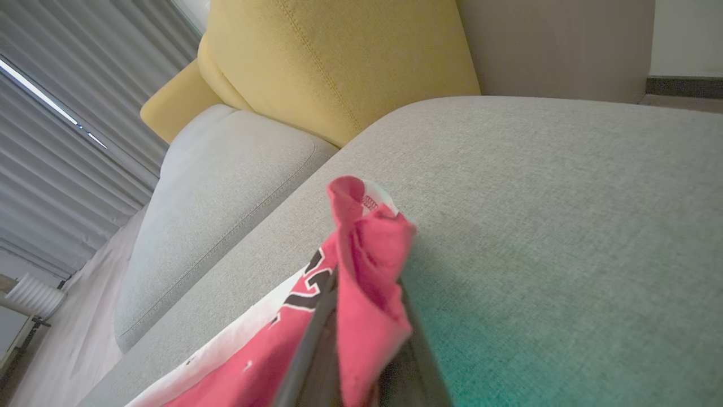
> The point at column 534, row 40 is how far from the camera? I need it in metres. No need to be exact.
Around 0.45 m.
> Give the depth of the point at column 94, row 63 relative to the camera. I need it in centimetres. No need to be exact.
Around 241 cm.
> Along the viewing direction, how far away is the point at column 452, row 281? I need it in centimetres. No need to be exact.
Around 16 cm.
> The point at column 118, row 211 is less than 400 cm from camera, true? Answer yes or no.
Yes.
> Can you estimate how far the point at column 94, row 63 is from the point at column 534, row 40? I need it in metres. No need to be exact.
Around 3.57 m.
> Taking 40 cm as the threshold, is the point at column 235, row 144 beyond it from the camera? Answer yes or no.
Yes.
